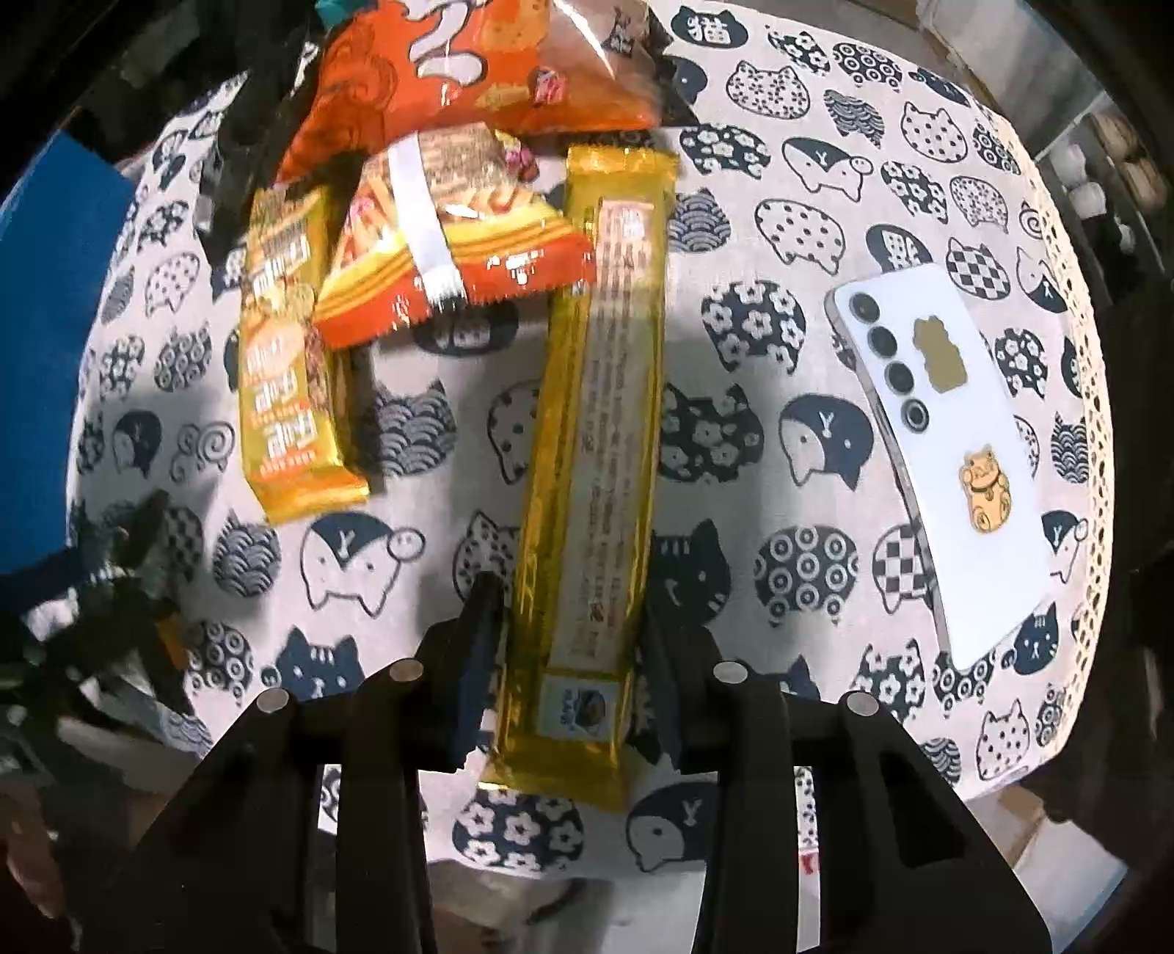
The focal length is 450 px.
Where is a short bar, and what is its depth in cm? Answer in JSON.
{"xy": [293, 352], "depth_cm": 12.5}
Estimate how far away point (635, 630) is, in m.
0.106
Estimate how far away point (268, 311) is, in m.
0.126
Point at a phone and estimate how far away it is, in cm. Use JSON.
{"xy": [946, 456], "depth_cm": 12.6}
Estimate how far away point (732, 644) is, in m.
0.132
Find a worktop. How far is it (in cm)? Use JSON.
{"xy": [843, 219], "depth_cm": 14.6}
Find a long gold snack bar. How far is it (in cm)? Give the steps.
Pixel: (587, 478)
Edge pixels: (530, 465), (655, 482)
Apparent span = sqrt((655 - 530)^2 + (482 - 465)^2) = 126 px
Actual span ≈ 3.2 cm
Distance = focal length * actual span / apparent span = 450 * 3.2 / 126 = 11.4 cm
